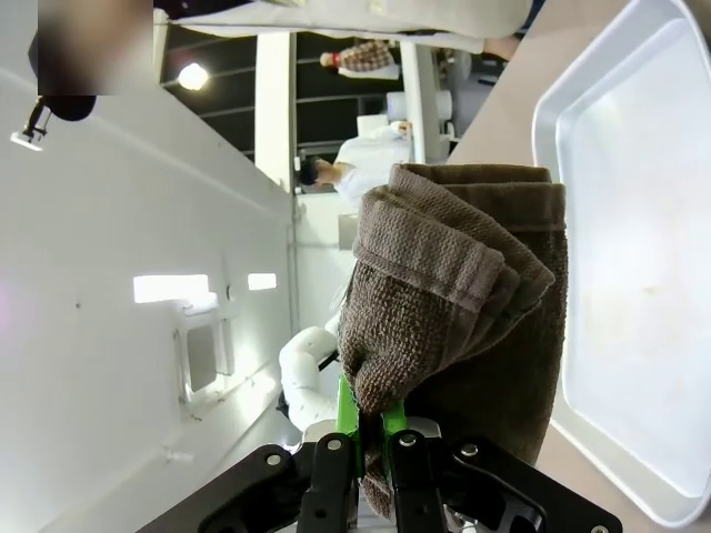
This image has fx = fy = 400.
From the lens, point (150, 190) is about 103 in away.
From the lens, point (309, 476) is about 4 in away.
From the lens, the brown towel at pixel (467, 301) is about 4 in away.
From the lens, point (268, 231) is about 203 in away.
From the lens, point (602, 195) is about 13 in away.
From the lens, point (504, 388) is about 5 in away.
